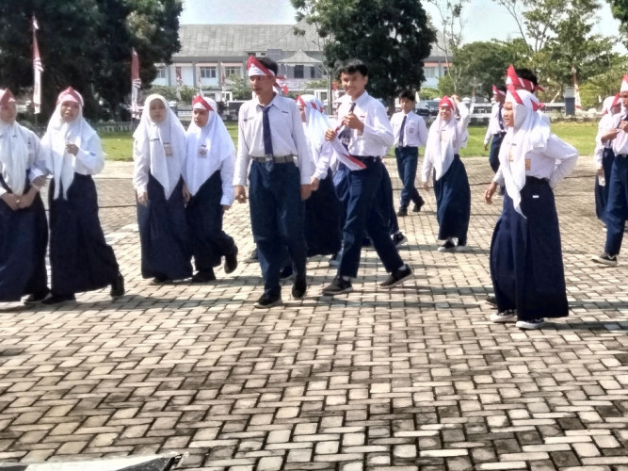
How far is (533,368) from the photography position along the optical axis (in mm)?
6506

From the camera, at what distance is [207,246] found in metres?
10.4

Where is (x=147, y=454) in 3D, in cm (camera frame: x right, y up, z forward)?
(-74, -97, 504)

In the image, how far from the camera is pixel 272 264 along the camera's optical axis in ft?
29.1

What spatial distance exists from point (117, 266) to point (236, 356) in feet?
9.25

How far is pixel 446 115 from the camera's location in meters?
13.1

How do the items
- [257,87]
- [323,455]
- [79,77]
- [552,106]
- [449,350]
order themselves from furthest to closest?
[552,106] → [79,77] → [257,87] → [449,350] → [323,455]

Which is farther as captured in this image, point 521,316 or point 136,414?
point 521,316

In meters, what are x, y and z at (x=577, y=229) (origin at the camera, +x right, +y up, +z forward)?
(3.34, 0.08, 14.36)

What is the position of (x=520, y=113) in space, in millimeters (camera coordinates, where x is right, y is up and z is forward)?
(1387, 820, 7623)

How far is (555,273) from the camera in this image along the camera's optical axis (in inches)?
300

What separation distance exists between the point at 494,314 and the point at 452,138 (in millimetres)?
5074

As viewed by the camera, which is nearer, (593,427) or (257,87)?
(593,427)

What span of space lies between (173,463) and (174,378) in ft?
5.40

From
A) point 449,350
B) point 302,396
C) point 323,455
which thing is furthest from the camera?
point 449,350

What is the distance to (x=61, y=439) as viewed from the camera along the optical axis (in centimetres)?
533

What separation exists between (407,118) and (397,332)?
8251 millimetres

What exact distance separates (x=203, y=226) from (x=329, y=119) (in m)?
2.58

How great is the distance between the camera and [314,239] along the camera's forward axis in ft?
37.3

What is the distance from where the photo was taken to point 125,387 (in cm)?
631

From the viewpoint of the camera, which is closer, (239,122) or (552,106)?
(239,122)

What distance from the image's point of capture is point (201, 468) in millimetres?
4829

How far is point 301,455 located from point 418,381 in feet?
4.84
